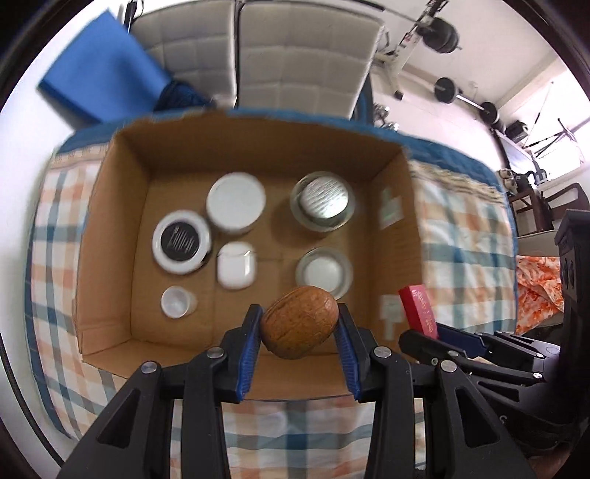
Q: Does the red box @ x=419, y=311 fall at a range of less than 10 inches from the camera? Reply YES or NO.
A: YES
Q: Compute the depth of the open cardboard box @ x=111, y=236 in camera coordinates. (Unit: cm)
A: 19.0
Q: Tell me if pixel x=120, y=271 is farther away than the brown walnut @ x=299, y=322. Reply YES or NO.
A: YES
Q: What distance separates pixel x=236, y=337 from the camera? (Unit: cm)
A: 8.8
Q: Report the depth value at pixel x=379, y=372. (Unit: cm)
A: 6.9
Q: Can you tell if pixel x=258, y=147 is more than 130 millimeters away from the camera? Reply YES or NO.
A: YES
